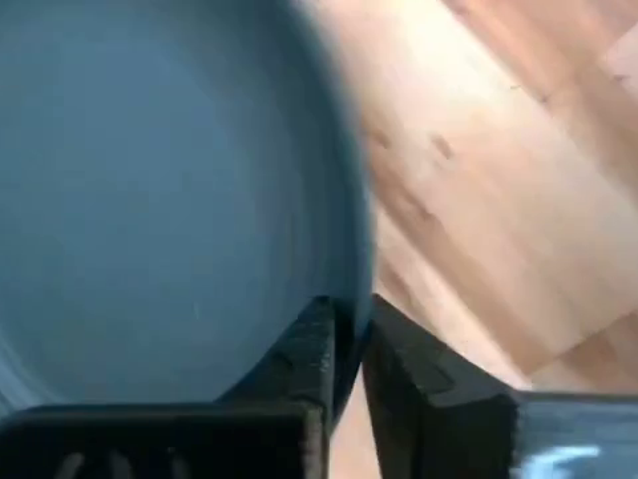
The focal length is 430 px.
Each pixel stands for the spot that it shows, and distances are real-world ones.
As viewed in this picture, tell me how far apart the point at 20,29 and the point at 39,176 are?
0.045 metres

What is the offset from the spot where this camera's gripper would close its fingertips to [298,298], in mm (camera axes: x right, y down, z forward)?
(-13, -2, 8)

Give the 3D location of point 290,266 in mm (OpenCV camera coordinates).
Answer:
(-8, 7, 118)

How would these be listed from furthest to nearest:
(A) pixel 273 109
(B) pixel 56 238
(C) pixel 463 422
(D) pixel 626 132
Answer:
(B) pixel 56 238 → (A) pixel 273 109 → (D) pixel 626 132 → (C) pixel 463 422

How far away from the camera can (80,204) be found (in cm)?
13.3

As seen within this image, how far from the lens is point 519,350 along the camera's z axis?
10.4 cm

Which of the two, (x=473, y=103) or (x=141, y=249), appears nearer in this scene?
(x=473, y=103)

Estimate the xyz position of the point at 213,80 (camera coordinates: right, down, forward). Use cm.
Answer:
(-3.0, -4.4, 11.9)

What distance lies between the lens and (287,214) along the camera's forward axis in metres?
0.118

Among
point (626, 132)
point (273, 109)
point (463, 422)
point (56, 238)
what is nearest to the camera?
point (463, 422)

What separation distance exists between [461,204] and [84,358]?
0.411 ft

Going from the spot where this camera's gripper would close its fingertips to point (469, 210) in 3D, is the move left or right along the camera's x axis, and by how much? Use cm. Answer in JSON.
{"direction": "right", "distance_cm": 2.9}

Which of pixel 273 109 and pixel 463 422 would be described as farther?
pixel 273 109

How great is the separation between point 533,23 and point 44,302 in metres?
0.162

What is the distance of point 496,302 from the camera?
10.4 cm

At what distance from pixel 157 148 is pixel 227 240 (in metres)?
0.034

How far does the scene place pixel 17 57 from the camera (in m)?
0.131

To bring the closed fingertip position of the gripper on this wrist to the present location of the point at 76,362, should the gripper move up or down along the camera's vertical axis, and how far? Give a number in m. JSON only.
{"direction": "down", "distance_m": 0.022}

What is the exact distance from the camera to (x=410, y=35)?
105mm

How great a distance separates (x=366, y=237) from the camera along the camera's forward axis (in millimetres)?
111

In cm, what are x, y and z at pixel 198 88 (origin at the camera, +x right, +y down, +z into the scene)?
(-3.4, -4.3, 12.0)

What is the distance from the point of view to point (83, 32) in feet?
0.410

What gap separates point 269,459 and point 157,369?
0.352 feet

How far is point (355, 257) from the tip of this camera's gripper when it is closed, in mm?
14

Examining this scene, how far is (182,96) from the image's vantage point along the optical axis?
122 millimetres

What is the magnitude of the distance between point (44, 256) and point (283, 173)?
0.285ft

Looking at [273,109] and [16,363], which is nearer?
[273,109]
